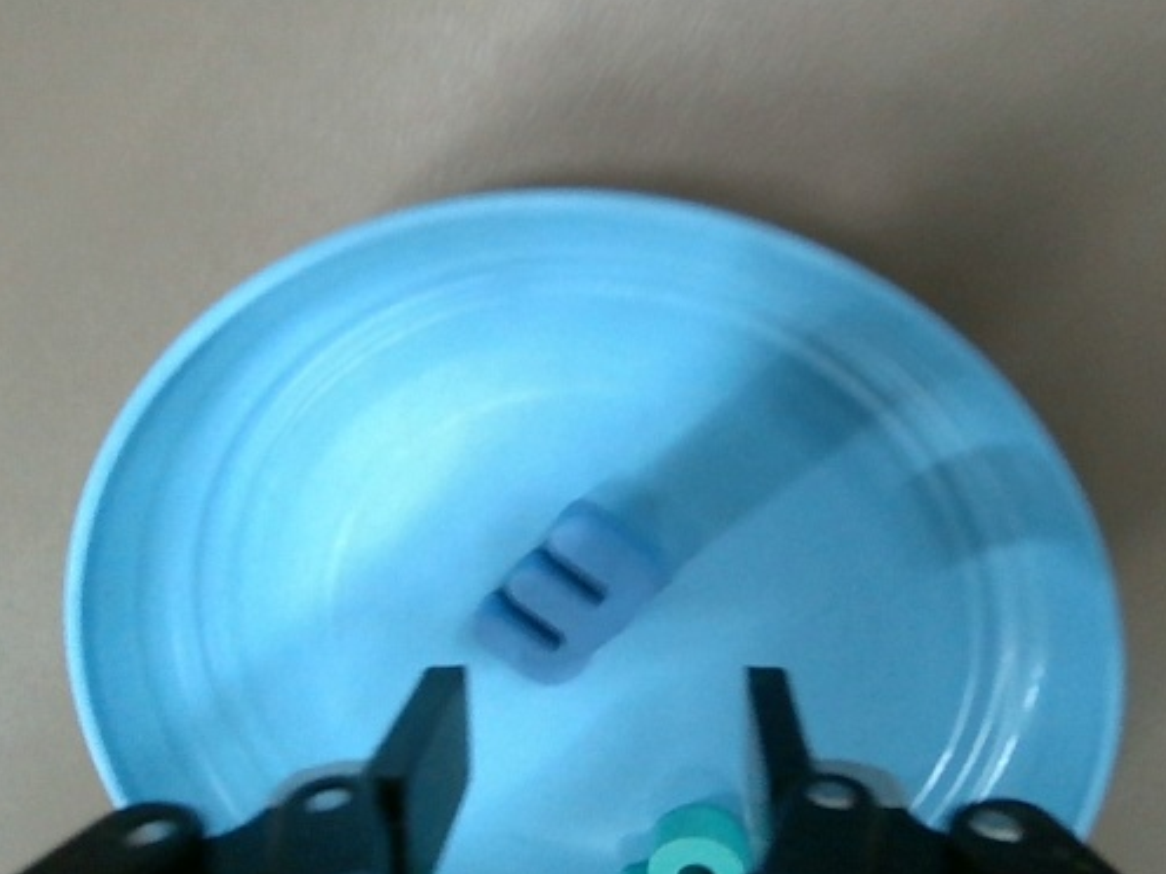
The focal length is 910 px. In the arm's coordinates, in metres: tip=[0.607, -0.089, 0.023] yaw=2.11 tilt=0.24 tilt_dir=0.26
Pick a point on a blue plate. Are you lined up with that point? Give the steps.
Blue plate: at (255, 431)
Where the gripper would land: (616, 642)
Error right in the image ≈ -0.067 m
Error up in the image ≈ 0.047 m
Image right, in the arm's axes = (cos(yaw), sin(yaw)) = (cos(2.11), sin(2.11)) = (-0.513, 0.858)
Image up, in the arm's axes = (-sin(yaw), cos(yaw)) = (-0.858, -0.513)
Move = error right * image right + error up * image up = -0.067 * (-0.513, 0.858) + 0.047 * (-0.858, -0.513) = (-0.006, -0.082) m
Target = tip + move = (0.607, -0.089) + (-0.006, -0.082) = (0.601, -0.171) m
Length of the move = sqrt((-0.006)^2 + (-0.082)^2) = 0.082 m
Lined up (within 0.02 m)? 0.082 >= 0.02, so no
